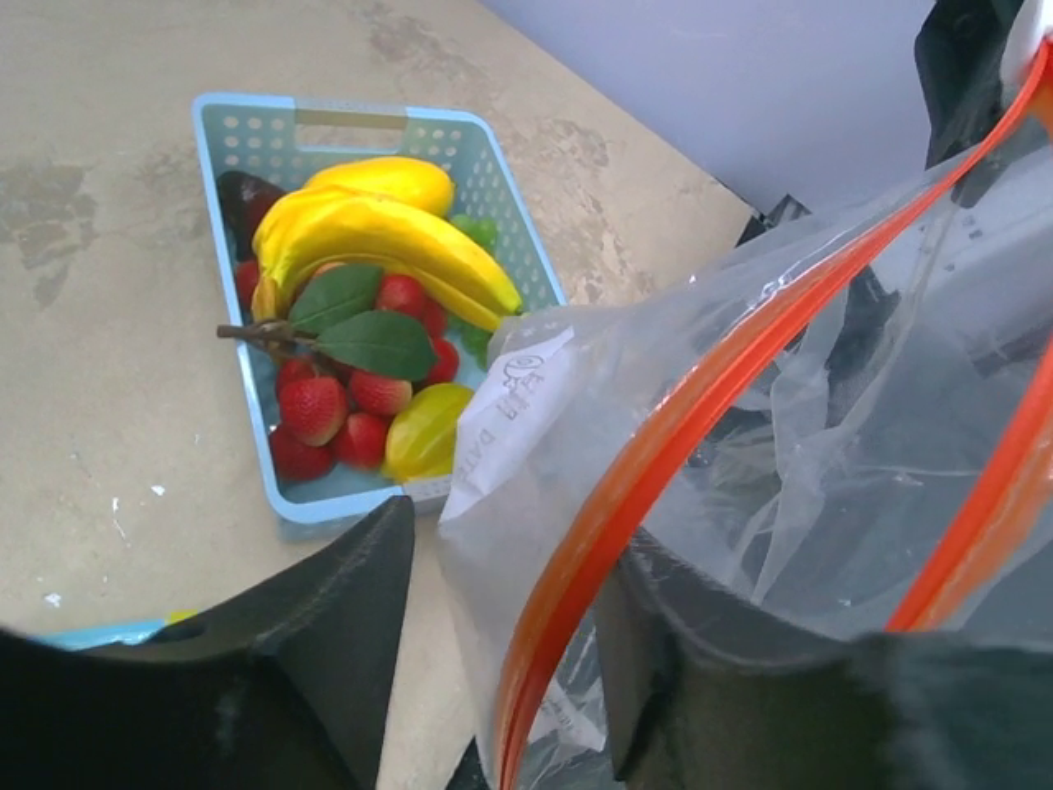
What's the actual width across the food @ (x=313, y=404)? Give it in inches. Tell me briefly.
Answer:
I'd put it at 1.4 inches.
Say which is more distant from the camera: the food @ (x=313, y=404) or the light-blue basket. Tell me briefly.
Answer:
The light-blue basket sits farther back.
